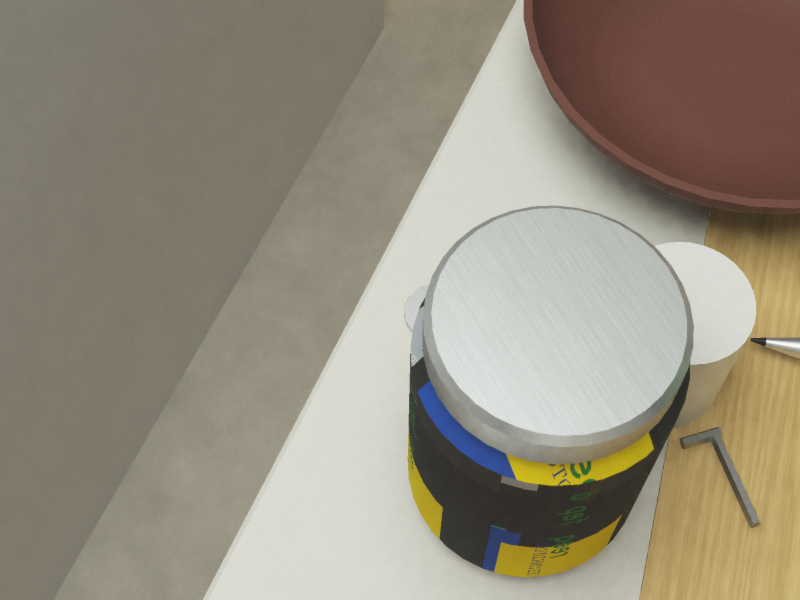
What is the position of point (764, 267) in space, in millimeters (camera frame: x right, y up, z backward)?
(122, 11, -430)

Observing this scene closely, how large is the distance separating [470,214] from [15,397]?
2.255ft

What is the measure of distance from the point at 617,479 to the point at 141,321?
3.151 feet

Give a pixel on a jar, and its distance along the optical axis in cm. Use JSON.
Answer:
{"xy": [543, 386], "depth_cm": 29.7}

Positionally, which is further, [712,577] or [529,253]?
[712,577]

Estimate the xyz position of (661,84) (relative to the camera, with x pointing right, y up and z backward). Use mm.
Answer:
(94, 77, -461)

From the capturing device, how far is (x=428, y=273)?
43.1cm

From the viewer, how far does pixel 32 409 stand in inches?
42.18

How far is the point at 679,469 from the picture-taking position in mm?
397

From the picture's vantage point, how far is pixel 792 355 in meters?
0.410

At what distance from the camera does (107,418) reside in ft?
4.057

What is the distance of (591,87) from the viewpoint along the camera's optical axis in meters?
0.453

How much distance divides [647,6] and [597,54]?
33 mm

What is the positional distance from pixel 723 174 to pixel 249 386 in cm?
99.8

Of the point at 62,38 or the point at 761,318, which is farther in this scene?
the point at 62,38

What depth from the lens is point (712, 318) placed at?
367 millimetres

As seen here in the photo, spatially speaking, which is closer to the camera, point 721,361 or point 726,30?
point 721,361

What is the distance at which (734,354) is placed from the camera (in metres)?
0.365
